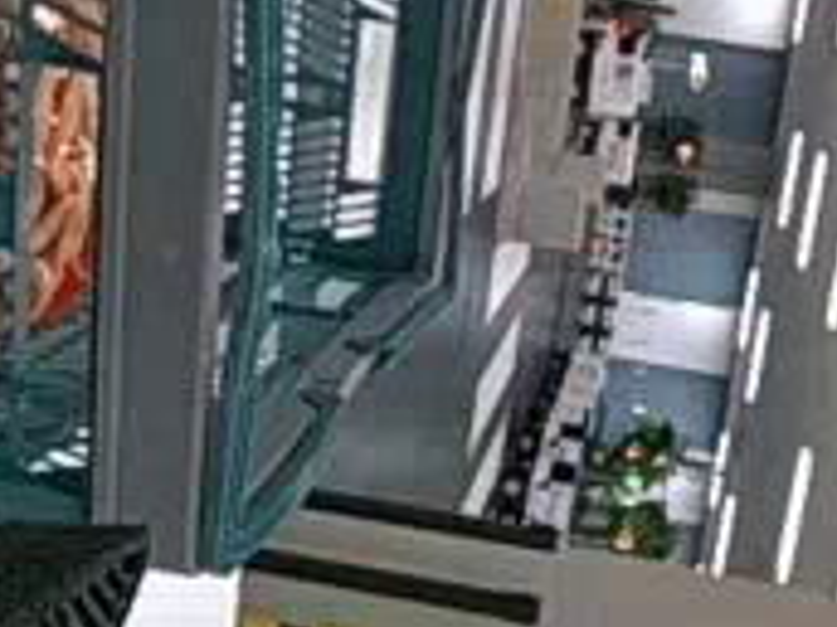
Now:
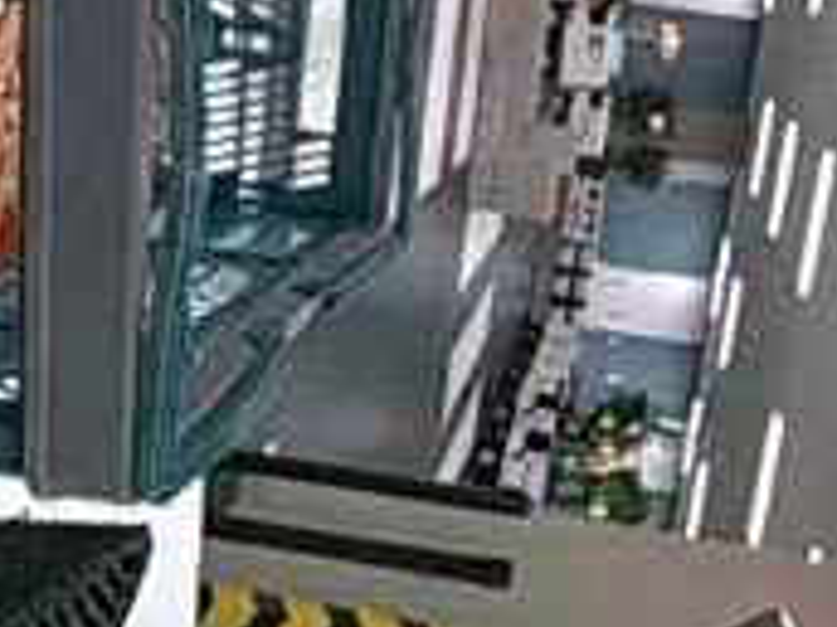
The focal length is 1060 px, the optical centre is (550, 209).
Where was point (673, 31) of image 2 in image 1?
[701, 60]
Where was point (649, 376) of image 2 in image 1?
[676, 406]
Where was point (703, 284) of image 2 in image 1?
[730, 314]
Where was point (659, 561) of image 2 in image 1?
[687, 598]
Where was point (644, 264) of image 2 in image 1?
[671, 293]
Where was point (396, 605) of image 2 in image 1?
out of view
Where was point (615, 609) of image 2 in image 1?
out of view
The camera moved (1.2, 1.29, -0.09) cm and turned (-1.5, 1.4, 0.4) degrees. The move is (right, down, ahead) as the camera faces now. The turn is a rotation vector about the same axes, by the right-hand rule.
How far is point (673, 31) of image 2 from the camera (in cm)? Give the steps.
In image 1: (701, 60)
Lens distortion: small
Without the rotation = (701, 60) rotated by (1.5, -1.4, -0.4) degrees = (674, 31)
Disparity in x = 674 - 673 = 1 px, too small to triangulate
Depth by eye ≈ 1062.0 cm
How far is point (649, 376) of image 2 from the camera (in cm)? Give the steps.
In image 1: (676, 406)
Lens distortion: small
Without the rotation = (676, 406) rotated by (1.5, -1.4, -0.4) degrees = (651, 376)
Disparity in x = 651 - 649 = 2 px, too small to triangulate
Depth by eye ≈ 1091.3 cm
